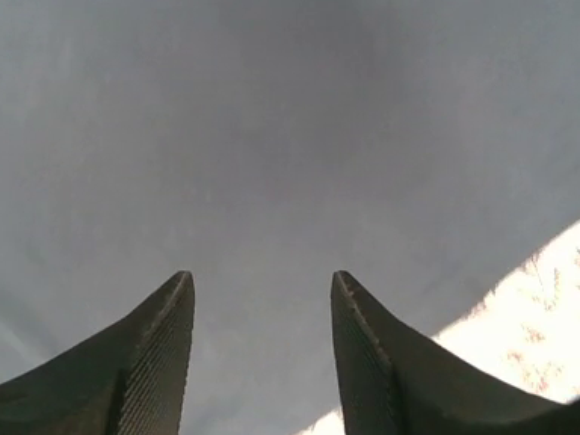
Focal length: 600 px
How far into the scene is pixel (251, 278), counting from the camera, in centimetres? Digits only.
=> 27.1
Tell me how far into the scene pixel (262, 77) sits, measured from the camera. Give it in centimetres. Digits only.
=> 23.4
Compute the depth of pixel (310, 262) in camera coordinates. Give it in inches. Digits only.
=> 10.5
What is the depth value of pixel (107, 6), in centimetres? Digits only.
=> 22.4
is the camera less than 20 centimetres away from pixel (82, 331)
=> No.
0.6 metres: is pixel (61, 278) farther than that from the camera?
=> No.
